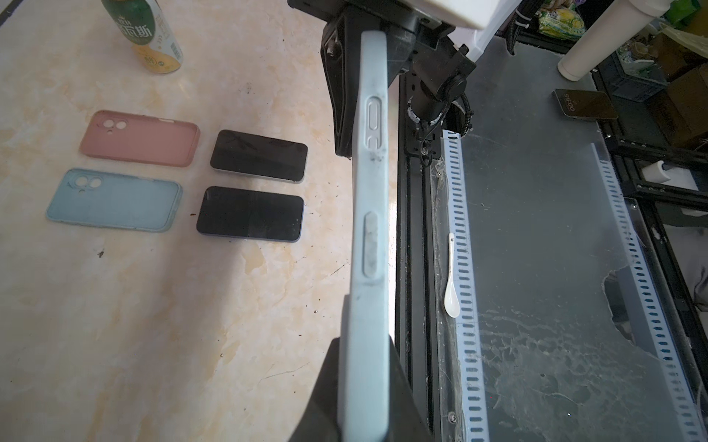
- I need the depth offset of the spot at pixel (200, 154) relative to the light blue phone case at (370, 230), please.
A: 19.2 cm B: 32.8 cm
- B: 32.8 cm
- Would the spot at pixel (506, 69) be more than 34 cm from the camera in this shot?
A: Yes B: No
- A: Yes
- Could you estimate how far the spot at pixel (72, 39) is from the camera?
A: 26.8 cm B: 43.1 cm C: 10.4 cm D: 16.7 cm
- B: 43.1 cm
